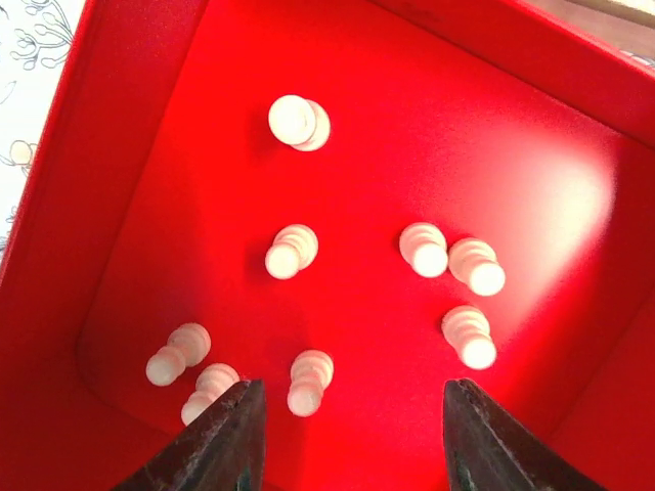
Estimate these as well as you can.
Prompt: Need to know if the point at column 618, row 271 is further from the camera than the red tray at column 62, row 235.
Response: yes

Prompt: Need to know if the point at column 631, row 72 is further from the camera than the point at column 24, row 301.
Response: no

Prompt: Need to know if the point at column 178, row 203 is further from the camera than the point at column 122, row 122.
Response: yes

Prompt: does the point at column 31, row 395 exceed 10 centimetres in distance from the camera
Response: yes

